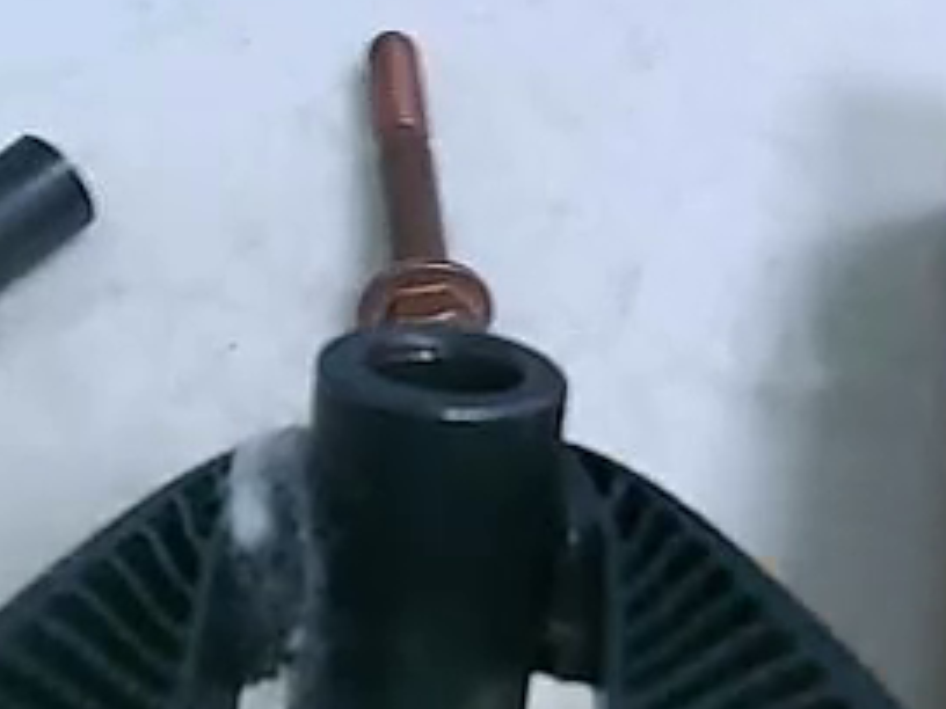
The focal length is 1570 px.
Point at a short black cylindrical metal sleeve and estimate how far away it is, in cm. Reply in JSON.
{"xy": [436, 429], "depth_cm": 11.3}
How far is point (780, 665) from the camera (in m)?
0.10
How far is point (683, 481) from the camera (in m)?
0.23
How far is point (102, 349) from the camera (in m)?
0.24
